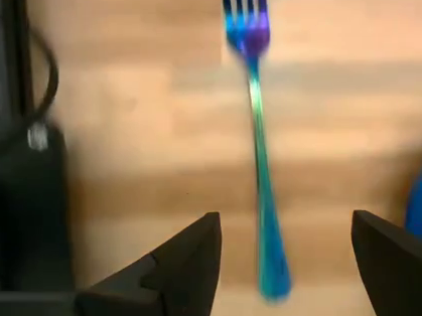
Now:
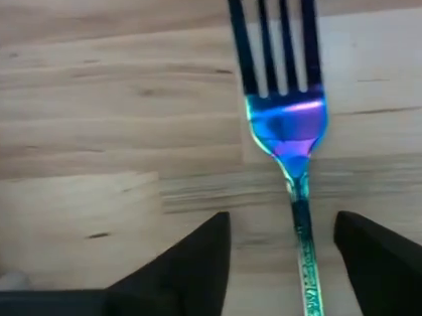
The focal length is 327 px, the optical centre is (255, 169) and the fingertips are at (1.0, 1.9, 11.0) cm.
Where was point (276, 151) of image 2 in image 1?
[242, 56]
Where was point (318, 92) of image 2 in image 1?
[265, 17]
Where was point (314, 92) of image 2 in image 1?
[262, 17]
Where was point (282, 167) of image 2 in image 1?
[246, 69]
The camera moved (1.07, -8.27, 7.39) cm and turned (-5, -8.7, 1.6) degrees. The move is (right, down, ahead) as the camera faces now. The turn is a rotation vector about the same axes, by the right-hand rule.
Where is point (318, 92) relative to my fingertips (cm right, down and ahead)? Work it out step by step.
Same point in image 1: (265, 17)
Lens distortion: small
With the camera's turn undone = (265, 17) rotated by (5, 8.7, -1.6) degrees = (312, -23)
Shift in y = -23 - 92 = -115 px
Pixels from centre = -23 - 169 = -192 px
Depth = (focal length × move down - pixels from centre × move ahead) / shift = (327 × (-8.27) - (-192) × 7.39) / (-115) = (-2704.29 - (-1418.88)) / (-115) = -1285.41 / (-115) = 11.2 cm
Right of the camera = (x - centre x) × depth / focal length = (318 - 255) × 11.2 / 327 = 2.2 cm
Down from the camera = (y - centre y) × depth / focal length = (92 - 169) × 11.2 / 327 = -2.6 cm
Offset = (right, down, depth) - fingertips = (2.2, -2.6, 11.2) - (1.0, 1.9, 11.0) = (1.2, -4.5, 0.2) cm
Would the fingertips close on that exact spot? no
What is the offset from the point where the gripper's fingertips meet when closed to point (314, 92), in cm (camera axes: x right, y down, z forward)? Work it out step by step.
Same point in image 1: (262, 17)
Lens distortion: small
With the camera's turn undone = (262, 17) rotated by (5, 8.7, -1.6) degrees = (309, -23)
Shift in y = -23 - 92 = -115 px
Pixels from centre = -23 - 169 = -192 px
Depth = (focal length × move down - pixels from centre × move ahead) / shift = (327 × (-8.27) - (-192) × 7.39) / (-115) = (-2704.29 - (-1418.88)) / (-115) = -1285.41 / (-115) = 11.2 cm
Right of the camera = (x - centre x) × depth / focal length = (314 - 255) × 11.2 / 327 = 2.0 cm
Down from the camera = (y - centre y) × depth / focal length = (92 - 169) × 11.2 / 327 = -2.6 cm
Offset = (right, down, depth) - fingertips = (2.0, -2.6, 11.2) - (1.0, 1.9, 11.0) = (1.0, -4.5, 0.2) cm
Would the fingertips close on that exact spot? no
